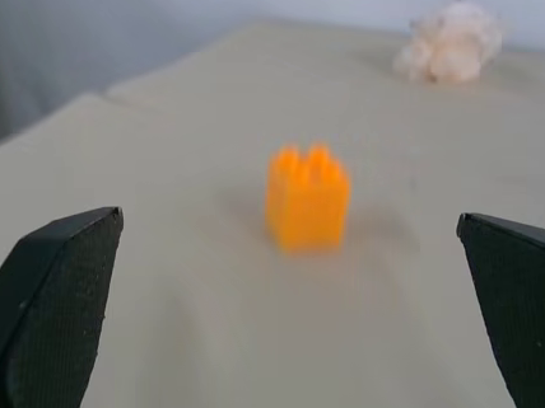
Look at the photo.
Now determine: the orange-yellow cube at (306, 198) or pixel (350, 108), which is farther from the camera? pixel (350, 108)
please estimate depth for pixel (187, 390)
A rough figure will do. 15 centimeters
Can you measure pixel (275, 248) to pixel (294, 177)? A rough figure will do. 3 centimeters
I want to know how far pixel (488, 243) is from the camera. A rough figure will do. 9 centimeters
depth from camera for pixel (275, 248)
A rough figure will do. 23 centimeters
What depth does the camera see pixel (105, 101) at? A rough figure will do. 38 centimeters
